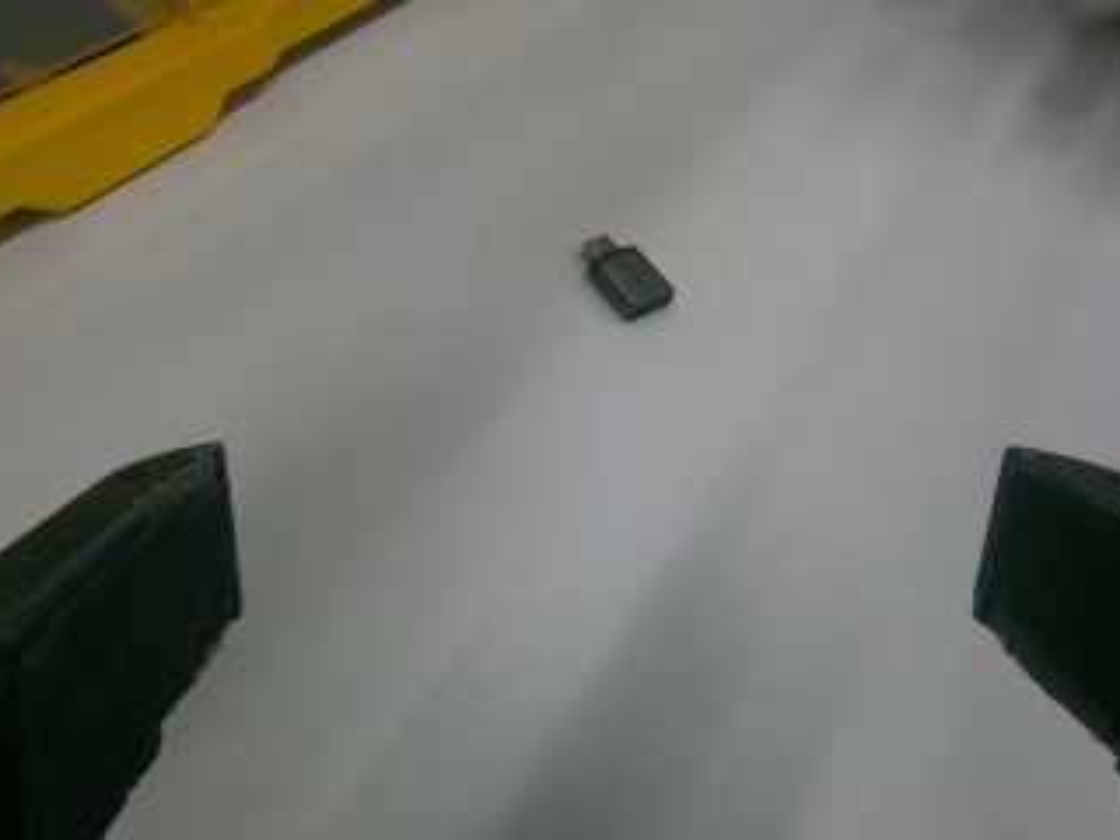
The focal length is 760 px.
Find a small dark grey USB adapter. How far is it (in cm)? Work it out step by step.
Pixel: (628, 278)
Edges: (602, 294), (645, 258)
Span in the image = sqrt((645 - 602)^2 + (294 - 258)^2) = 56 px
Real span: about 1.5 cm
Distance = focal length * real span / span in the image = 760 * 1.5 / 56 = 20.4 cm
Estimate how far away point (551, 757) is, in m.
0.14
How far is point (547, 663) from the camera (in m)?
0.15
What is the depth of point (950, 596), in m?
0.17
